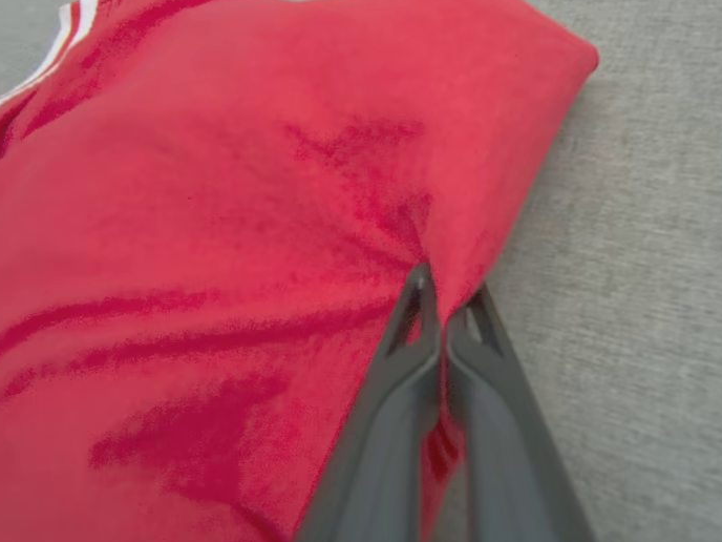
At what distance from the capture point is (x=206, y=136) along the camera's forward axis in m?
0.14

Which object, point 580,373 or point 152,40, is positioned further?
point 152,40

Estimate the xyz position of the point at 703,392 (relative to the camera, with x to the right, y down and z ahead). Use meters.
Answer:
(0.067, 0.024, 0.096)

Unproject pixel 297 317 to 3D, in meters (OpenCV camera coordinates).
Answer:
(-0.013, 0.010, 0.114)

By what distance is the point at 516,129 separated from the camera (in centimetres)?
11.4

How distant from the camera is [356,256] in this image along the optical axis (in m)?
0.13

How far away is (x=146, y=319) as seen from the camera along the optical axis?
0.12m

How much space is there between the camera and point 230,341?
119 millimetres

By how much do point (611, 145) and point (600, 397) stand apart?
0.07m

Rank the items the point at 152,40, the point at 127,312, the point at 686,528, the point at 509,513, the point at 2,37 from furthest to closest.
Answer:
the point at 2,37 > the point at 152,40 > the point at 127,312 > the point at 686,528 > the point at 509,513

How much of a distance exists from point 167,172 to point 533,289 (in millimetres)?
101

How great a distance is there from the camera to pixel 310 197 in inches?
4.86

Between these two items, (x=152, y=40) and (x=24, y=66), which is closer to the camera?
(x=152, y=40)

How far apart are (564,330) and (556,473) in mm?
56

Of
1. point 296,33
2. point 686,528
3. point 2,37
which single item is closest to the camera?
point 686,528

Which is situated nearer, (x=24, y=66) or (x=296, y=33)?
(x=296, y=33)

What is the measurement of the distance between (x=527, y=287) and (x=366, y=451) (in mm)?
67

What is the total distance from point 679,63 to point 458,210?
9.0 cm

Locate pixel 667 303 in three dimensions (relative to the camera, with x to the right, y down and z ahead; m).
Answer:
(0.066, 0.007, 0.105)

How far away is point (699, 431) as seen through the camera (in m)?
0.09

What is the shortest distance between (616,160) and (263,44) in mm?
105

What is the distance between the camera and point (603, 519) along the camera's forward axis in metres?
0.09

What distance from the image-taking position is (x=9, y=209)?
0.17m
